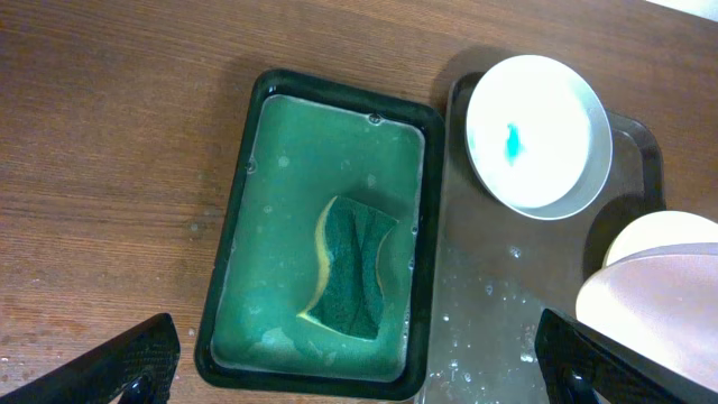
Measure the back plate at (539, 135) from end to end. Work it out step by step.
Physical size ≈ 19.9 cm
Opposite edges: (539, 56), (539, 219)
Apparent size = 219 - 56 = 163 px
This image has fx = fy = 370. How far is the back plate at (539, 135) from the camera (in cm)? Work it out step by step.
Depth = focal length × physical size / apparent size = 370 × 19.9 / 163 = 45.2 cm
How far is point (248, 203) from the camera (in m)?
0.335
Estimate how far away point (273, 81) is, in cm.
35.5
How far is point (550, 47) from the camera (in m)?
0.482
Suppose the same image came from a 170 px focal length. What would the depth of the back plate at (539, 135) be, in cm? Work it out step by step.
Depth = focal length × physical size / apparent size = 170 × 19.9 / 163 = 20.8 cm
